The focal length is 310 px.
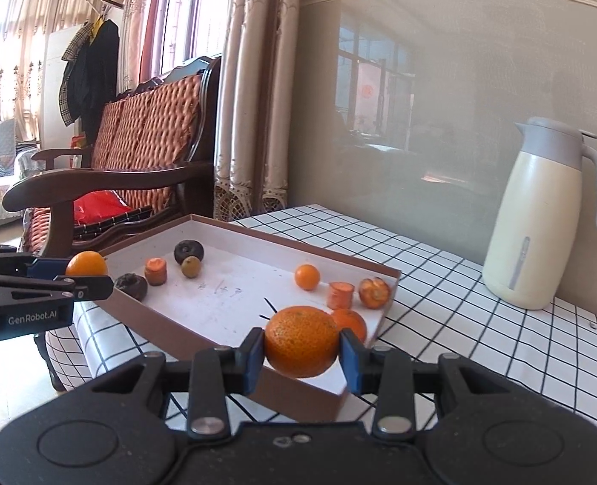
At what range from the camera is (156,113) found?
3.466 ft

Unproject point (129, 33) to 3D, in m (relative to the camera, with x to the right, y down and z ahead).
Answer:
(-1.067, -1.342, 1.481)

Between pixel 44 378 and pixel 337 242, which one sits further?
pixel 44 378

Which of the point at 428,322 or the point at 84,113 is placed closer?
the point at 428,322

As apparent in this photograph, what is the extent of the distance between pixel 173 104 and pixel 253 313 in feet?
2.964

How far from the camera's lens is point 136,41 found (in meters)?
1.499

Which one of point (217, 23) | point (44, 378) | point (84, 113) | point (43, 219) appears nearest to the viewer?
point (44, 378)

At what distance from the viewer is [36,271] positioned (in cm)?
17.8

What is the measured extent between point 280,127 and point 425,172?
1.164 ft

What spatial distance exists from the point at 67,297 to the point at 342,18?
2.531ft

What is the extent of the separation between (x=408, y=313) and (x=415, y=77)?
1.532ft

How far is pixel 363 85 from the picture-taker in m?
0.629

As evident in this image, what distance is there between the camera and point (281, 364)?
126 millimetres

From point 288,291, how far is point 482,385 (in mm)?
321

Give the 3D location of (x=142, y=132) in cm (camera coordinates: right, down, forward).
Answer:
(-64.8, -46.6, 116.1)

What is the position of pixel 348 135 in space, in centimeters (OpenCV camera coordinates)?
(11.2, -24.3, 68.6)

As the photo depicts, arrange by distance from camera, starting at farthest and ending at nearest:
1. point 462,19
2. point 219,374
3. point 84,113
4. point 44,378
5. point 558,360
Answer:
point 84,113
point 44,378
point 462,19
point 558,360
point 219,374

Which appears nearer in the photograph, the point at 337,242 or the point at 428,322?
the point at 428,322

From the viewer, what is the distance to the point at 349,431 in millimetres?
54

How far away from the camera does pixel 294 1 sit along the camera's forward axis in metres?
0.607

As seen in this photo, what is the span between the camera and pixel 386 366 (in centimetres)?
8.3

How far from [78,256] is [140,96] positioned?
1376 millimetres

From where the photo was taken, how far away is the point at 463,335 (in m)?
0.321
